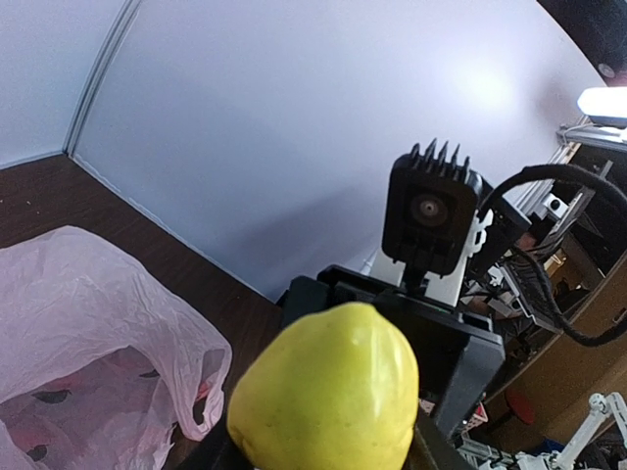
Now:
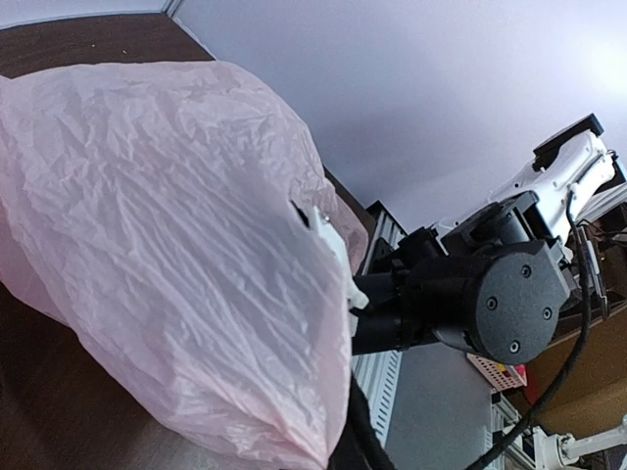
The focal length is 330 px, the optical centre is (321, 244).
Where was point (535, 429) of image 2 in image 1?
[518, 455]
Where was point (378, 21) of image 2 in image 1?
[242, 124]
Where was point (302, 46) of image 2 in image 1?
[183, 164]
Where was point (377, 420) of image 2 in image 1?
out of view
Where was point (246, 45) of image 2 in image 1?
[137, 172]
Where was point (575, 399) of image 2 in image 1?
[572, 402]
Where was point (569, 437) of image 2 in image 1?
[556, 454]
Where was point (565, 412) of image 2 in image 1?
[567, 418]
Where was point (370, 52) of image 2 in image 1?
[242, 155]
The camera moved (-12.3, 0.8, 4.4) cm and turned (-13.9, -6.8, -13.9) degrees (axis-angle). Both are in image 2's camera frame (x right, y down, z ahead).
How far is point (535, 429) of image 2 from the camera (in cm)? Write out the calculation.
In image 1: (518, 455)
Lens distortion: too large to triangulate
Depth ≈ 73.3 cm
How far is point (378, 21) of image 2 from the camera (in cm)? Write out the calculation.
In image 1: (242, 124)
Lens distortion: too large to triangulate
Depth ≈ 54.8 cm
